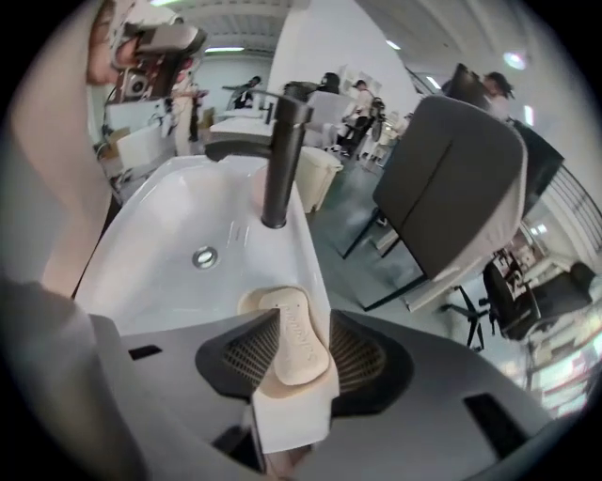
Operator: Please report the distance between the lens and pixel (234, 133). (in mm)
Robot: From the viewpoint of this photo, pixel (234, 133) is 658 mm away.
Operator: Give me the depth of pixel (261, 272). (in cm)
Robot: The camera is separated from pixel (261, 272) by 19 cm.
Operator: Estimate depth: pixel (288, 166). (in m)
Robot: The camera sees pixel (288, 166) at a depth of 0.17 m.
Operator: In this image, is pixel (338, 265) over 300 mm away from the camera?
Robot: yep
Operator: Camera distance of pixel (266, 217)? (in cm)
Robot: Looking through the camera, pixel (266, 217) is about 23 cm away.
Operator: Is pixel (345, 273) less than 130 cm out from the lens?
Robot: yep
